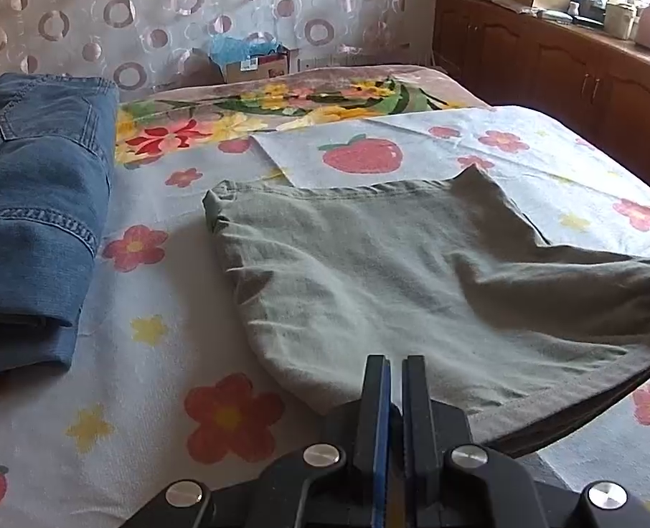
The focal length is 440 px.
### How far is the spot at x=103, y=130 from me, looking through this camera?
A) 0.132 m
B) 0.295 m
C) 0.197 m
B)

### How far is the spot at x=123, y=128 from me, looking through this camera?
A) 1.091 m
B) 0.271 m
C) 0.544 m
A)

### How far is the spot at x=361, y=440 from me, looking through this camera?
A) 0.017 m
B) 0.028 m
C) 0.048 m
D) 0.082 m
D)

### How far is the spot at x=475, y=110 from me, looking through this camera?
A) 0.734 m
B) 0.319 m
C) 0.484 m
C)

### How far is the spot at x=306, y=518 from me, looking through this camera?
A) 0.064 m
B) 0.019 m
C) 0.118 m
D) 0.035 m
A)

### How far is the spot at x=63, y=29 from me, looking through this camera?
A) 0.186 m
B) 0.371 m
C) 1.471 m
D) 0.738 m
C)

